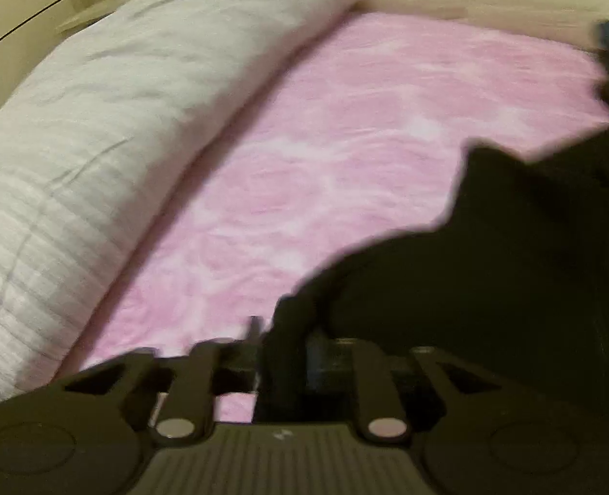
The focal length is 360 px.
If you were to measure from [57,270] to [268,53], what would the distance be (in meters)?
0.416

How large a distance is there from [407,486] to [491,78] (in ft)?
1.854

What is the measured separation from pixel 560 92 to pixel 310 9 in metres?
0.438

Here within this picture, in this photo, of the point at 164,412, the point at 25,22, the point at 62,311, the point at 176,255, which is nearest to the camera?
the point at 164,412

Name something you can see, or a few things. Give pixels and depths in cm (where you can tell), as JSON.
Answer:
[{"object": "pink rose-patterned bedspread", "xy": [338, 161], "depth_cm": 39.8}, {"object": "black zip-up jacket", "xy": [507, 296]}]

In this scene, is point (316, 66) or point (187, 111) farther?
point (316, 66)

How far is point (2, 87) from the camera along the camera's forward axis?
3.158 ft

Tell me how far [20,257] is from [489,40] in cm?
76.4

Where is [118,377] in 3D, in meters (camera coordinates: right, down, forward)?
(-0.048, 0.034, 0.081)

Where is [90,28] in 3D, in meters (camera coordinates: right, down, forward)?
(-0.414, -0.433, 0.531)

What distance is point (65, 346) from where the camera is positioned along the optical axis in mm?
291

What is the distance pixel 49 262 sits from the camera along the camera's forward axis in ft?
0.911

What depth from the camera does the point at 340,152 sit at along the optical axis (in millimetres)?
407

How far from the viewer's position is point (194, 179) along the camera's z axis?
1.393 ft

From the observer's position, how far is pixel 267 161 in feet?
1.377

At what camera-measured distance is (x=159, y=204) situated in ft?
1.258

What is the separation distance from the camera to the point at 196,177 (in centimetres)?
42.5

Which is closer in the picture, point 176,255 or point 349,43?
point 176,255
